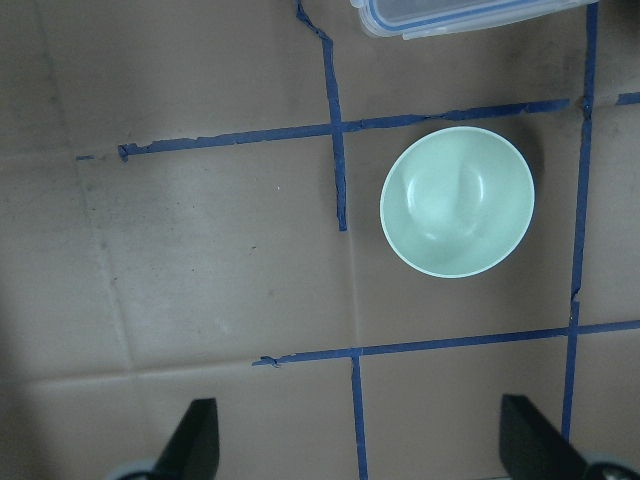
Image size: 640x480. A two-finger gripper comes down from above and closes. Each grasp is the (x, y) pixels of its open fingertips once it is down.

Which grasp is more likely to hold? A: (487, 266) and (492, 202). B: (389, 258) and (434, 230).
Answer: B

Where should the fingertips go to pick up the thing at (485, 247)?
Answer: [[395, 263], [425, 227]]

